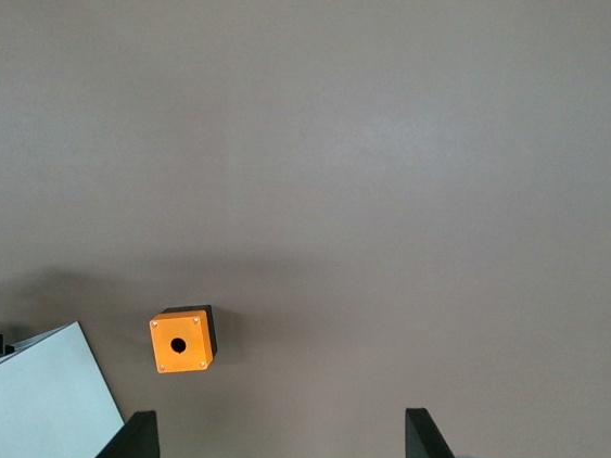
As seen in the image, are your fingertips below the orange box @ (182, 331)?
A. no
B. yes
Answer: B. yes
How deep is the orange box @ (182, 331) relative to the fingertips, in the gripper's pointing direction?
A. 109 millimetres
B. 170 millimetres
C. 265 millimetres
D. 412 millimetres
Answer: D. 412 millimetres
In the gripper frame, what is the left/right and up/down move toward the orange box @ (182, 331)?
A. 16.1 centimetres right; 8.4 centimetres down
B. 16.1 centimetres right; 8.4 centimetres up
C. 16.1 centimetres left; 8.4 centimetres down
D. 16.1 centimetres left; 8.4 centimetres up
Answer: C. 16.1 centimetres left; 8.4 centimetres down
